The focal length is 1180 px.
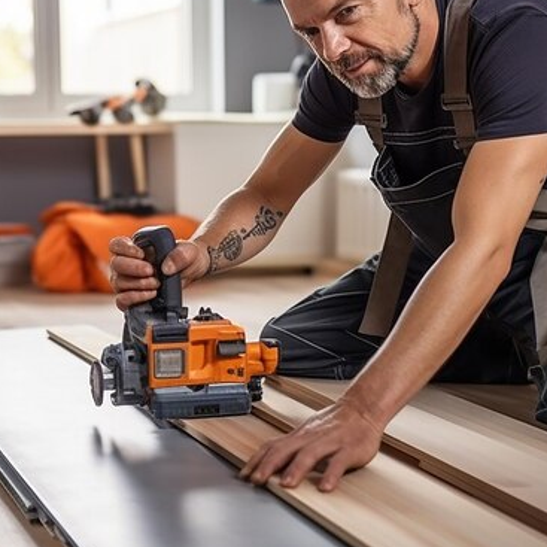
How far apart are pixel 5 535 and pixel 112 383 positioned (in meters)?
0.38

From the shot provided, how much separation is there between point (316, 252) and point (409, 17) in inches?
138

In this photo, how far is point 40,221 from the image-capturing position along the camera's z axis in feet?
18.4

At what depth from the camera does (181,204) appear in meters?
5.32

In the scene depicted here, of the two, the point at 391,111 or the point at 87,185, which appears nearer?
the point at 391,111

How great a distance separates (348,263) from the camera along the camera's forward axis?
534cm

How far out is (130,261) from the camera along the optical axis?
6.97 ft

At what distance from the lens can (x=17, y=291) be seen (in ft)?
16.5

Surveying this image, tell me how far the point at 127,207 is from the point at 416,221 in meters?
2.95

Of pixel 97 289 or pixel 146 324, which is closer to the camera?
pixel 146 324

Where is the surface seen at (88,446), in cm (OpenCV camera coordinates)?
(-34, 32, 216)

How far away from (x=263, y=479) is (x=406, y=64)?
793mm

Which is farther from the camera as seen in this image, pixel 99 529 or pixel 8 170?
pixel 8 170

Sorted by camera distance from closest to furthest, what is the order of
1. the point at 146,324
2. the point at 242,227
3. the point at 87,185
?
1. the point at 146,324
2. the point at 242,227
3. the point at 87,185

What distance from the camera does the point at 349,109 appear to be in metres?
2.40

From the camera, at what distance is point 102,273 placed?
4954mm

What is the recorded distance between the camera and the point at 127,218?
5.08m

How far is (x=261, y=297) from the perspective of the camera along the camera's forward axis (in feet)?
15.6

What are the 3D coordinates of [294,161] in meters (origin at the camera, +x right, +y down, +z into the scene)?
(0.04, -0.24, 2.48)

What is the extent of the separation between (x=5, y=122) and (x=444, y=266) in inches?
146

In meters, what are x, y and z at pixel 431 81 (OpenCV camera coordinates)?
(0.29, -0.36, 2.19)

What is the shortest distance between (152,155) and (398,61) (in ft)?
12.1

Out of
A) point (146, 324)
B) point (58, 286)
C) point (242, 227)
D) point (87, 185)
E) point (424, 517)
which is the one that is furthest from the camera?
point (87, 185)
